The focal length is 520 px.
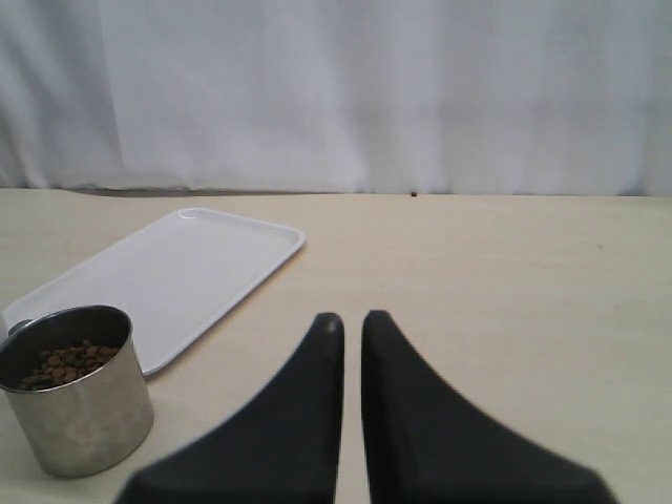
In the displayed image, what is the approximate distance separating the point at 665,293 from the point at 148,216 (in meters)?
0.588

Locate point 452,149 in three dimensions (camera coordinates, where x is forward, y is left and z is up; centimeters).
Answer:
(66.7, -15.0, 10.7)

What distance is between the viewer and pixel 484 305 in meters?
0.478

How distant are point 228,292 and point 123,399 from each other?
0.613 feet

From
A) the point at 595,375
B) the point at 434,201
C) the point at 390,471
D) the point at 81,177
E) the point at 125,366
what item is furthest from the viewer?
the point at 81,177

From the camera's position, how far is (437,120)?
64.8 cm

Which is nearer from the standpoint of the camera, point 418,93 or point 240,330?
point 240,330

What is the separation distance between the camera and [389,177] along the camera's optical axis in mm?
701

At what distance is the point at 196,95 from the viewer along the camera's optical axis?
67.0 cm

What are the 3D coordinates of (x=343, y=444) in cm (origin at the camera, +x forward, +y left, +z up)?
(34.7, -0.6, -14.1)

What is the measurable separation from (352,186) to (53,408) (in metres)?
0.481

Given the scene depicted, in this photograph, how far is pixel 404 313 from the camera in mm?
472

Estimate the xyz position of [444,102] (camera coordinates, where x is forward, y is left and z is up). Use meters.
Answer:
(0.635, -0.134, 0.159)

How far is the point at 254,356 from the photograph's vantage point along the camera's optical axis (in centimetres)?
43.0

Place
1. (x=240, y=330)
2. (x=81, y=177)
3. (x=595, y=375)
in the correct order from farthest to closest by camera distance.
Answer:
(x=81, y=177), (x=240, y=330), (x=595, y=375)

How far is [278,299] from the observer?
0.500m

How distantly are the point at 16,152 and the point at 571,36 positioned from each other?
0.761m

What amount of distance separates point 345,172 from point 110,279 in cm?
32.4

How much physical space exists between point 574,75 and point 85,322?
0.563 metres

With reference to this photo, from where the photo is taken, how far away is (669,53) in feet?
1.886

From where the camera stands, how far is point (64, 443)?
0.320 meters

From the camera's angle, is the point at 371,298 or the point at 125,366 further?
the point at 371,298

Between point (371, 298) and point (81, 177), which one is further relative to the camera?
point (81, 177)
